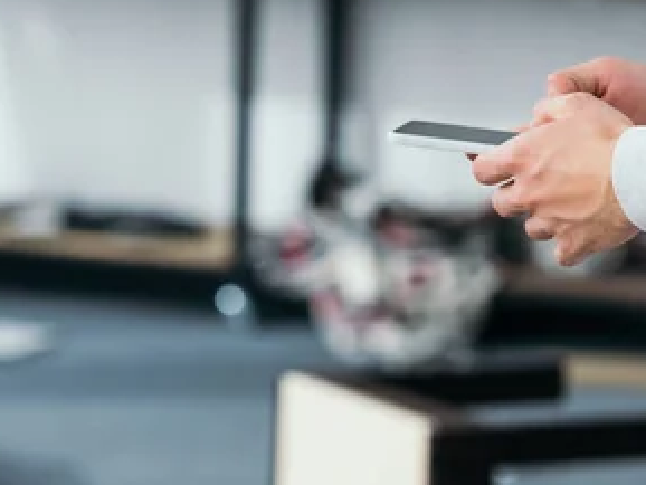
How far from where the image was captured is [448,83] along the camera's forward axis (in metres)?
6.14

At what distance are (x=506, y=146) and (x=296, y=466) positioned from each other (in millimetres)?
1945

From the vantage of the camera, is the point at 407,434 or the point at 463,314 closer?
the point at 407,434

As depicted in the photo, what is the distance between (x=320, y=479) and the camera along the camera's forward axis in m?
3.26

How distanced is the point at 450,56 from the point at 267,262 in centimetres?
58

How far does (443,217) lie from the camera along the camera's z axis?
5.28 meters

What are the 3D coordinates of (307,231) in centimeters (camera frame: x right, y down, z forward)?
(-2, -2, 500)

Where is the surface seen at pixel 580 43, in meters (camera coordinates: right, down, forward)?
(0.48, -0.37, 6.01)

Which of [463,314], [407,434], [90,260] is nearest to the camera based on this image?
[407,434]

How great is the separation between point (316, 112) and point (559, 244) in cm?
482

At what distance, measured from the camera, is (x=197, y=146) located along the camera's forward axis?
641 centimetres

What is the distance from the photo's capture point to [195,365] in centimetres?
539

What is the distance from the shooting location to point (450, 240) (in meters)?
5.13

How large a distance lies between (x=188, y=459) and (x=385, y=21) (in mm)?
1821

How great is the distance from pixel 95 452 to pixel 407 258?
0.61 meters

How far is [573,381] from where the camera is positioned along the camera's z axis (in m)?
5.31

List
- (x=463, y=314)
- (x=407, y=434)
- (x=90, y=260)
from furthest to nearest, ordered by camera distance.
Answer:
(x=90, y=260) → (x=463, y=314) → (x=407, y=434)

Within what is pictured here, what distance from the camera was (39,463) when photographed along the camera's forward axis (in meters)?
4.46

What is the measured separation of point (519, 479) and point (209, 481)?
450 millimetres

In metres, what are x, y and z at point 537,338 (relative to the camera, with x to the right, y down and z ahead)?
(0.39, 0.17, 5.81)

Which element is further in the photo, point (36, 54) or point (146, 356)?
point (36, 54)

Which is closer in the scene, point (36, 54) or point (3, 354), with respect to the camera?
point (3, 354)

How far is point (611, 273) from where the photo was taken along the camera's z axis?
18.3 ft
